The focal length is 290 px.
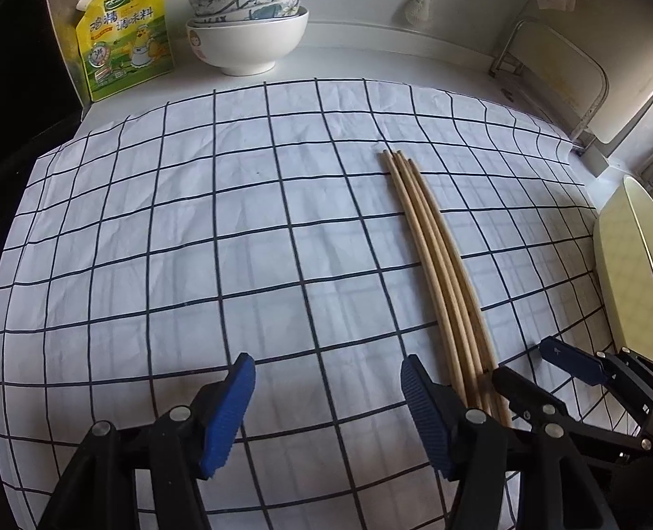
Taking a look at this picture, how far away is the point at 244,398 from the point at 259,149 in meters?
0.179

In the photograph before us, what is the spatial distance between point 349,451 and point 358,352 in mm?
54

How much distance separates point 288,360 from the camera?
0.466ft

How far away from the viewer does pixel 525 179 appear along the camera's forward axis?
244mm

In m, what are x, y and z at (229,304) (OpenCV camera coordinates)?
(-0.054, 0.022, 0.152)

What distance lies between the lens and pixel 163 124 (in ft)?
0.674

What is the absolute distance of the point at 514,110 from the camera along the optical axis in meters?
0.272

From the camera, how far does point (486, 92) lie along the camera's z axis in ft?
1.137

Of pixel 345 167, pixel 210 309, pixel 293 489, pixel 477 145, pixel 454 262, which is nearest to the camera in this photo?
pixel 293 489

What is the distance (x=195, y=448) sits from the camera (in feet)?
0.211

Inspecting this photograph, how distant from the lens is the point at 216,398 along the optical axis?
84 mm

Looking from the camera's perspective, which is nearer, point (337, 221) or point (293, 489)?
point (293, 489)

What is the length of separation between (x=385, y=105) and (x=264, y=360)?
24.6cm

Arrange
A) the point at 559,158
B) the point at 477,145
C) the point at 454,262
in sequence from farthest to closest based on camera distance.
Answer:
the point at 559,158 > the point at 477,145 > the point at 454,262

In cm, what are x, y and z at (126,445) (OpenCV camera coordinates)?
(-6.1, 5.3, 5.8)

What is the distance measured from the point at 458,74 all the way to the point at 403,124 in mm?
255

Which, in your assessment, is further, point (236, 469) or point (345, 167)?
point (345, 167)

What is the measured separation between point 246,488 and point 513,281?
0.221m

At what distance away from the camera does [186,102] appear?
0.693ft

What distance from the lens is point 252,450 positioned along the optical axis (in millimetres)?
118

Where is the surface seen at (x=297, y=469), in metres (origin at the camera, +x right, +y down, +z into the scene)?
(-0.015, 0.101, 0.116)

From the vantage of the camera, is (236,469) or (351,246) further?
(351,246)

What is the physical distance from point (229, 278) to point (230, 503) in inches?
4.96
